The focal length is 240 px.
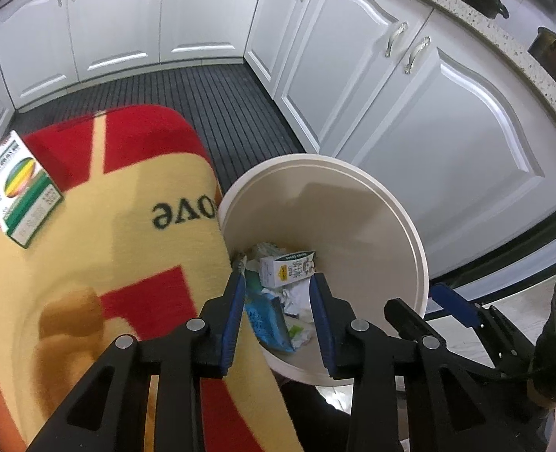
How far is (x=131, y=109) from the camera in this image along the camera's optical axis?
17.4cm

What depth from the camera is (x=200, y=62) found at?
1033 millimetres

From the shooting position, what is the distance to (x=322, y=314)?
0.292ft

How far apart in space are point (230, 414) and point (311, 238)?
359 mm

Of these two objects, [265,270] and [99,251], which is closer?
[99,251]

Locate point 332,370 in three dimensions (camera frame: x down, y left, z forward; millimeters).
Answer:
(47, -18, 67)

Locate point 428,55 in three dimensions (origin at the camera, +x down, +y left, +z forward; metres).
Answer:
(-0.350, -0.312, 0.332)

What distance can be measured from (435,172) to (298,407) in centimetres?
55.9

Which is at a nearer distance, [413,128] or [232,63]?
[413,128]

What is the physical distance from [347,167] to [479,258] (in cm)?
36.7

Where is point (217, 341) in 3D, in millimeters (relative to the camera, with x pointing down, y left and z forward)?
(39, 20, 74)

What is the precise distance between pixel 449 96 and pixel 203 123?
2.762ft

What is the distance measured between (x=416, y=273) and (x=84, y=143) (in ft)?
1.256

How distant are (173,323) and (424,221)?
1.796 ft

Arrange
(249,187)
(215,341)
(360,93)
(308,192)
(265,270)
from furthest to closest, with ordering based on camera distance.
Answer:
(360,93) > (265,270) > (308,192) > (249,187) > (215,341)

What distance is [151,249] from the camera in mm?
129

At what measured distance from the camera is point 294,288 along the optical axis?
1.428 feet

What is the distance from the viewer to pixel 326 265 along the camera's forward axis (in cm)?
47.1

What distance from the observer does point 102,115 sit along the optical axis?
160 millimetres

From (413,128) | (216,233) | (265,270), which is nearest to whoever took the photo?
(216,233)

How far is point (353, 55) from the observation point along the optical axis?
0.510 m

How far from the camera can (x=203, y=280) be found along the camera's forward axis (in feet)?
0.432

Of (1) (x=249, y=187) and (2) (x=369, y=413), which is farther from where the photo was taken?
(1) (x=249, y=187)
